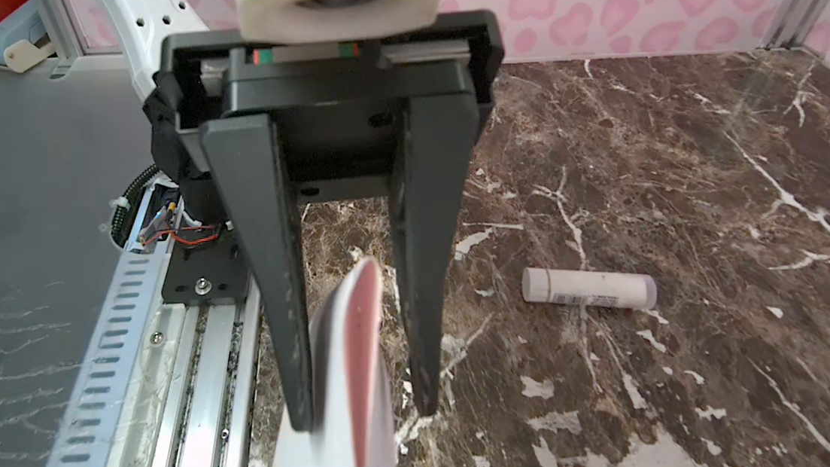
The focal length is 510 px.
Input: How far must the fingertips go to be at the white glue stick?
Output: 13.7 inches.
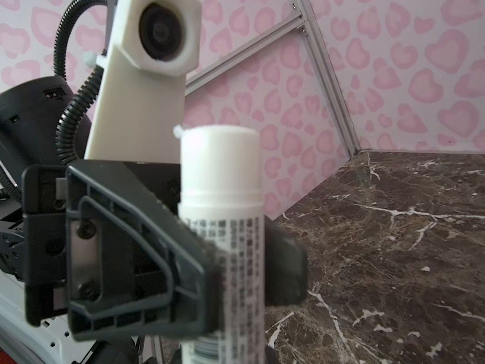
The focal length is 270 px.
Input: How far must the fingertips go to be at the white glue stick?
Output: 2.1 inches.
